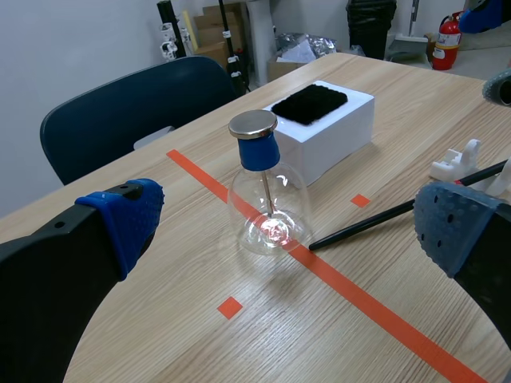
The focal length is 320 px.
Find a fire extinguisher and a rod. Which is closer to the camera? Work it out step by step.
Fire extinguisher: pixel (449, 35), depth ≈ 223.5 cm
Rod: pixel (370, 223), depth ≈ 36.6 cm
Depths: 36.6 < 223.5
Answer: rod
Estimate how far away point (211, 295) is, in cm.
34.0
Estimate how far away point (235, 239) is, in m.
0.40
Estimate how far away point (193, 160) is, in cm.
53.9
